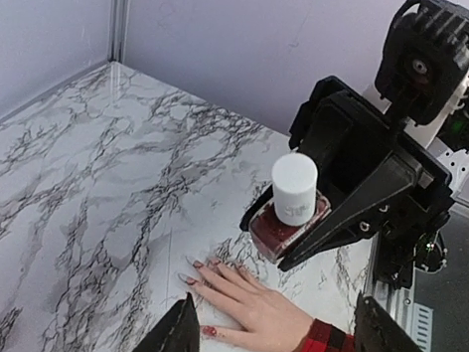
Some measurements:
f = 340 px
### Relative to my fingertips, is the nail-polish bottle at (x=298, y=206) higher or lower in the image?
The nail-polish bottle at (x=298, y=206) is higher in the image.

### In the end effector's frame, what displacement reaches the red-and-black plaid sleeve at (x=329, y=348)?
Roughly 2.5 inches to the right, 10.3 inches down and 5.4 inches forward.

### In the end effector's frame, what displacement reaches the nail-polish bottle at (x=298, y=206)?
Roughly 0.3 inches to the right, 0.6 inches up and 1.5 inches forward.

